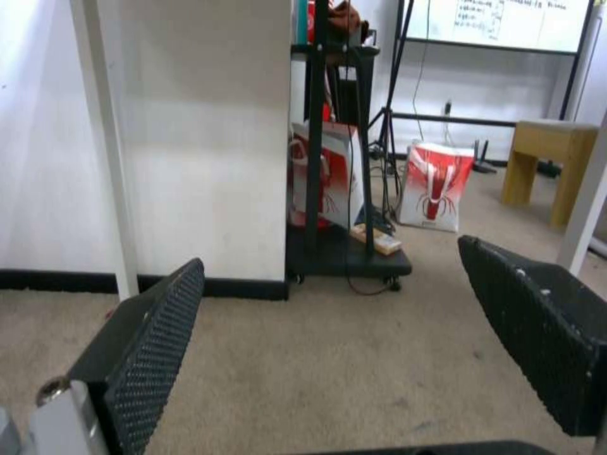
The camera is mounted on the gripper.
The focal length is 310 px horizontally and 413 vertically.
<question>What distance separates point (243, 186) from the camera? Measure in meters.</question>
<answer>It's about 0.853 m away.</answer>
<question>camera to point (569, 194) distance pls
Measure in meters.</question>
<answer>1.679 m or so.</answer>
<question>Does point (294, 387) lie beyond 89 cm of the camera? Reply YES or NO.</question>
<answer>NO</answer>
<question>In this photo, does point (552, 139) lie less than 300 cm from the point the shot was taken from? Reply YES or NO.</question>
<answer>YES</answer>
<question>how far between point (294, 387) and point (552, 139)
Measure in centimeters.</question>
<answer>I get 184.2 cm.</answer>
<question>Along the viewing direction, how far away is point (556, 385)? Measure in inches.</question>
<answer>That's 3.0 in.</answer>
